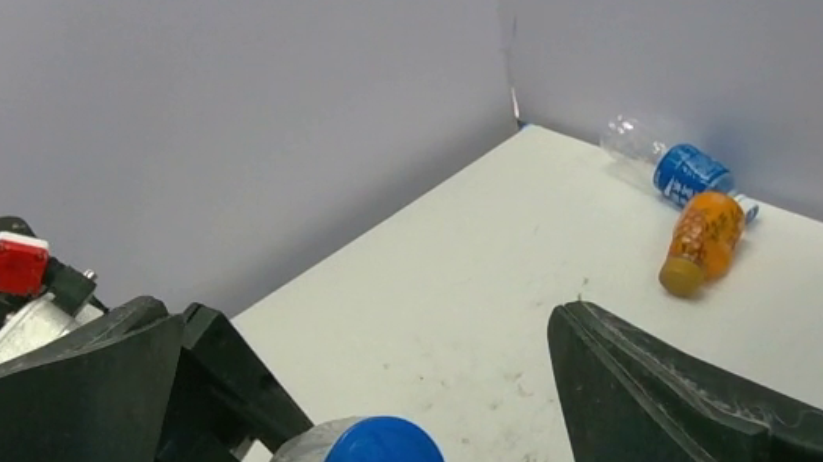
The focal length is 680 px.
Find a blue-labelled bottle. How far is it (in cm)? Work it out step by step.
Location: (670, 166)
Edges: (665, 198), (694, 146)
Size in pixels = √((694 - 665)² + (198 - 146)²) = 60 px
Real size ≈ 6.9 cm
Depth = focal length · real size / size in pixels = 680 · 6.9 / 60 = 78.2 cm
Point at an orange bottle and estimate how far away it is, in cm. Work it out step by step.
Location: (710, 226)
Edges: (673, 234), (731, 256)
Size in pixels = √((731 - 673)² + (256 - 234)²) = 62 px
Real size ≈ 6.2 cm
Depth = focal length · real size / size in pixels = 680 · 6.2 / 62 = 68.0 cm
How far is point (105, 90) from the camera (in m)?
0.730
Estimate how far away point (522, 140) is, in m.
1.039
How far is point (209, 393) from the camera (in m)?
0.297
